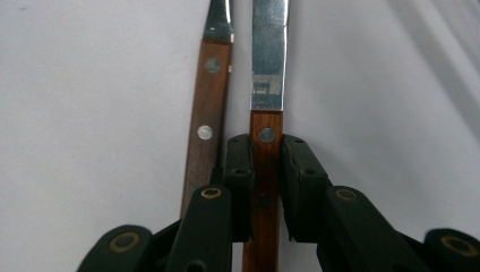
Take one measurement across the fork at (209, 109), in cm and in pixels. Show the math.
Actual span ≈ 1.2 cm
Endpoints: (193, 107), (223, 111)
Span in the image = √((223 - 193)² + (111 - 107)²) = 30 px
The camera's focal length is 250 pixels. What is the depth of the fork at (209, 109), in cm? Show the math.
Distance = focal length · actual span / span in the image = 250 · 1.2 / 30 = 10.0 cm
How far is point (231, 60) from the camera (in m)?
0.104
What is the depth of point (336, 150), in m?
0.107
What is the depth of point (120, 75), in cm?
10.6
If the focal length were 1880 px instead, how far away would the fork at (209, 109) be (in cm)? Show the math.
Distance = focal length · actual span / span in the image = 1880 · 1.2 / 30 = 75.2 cm
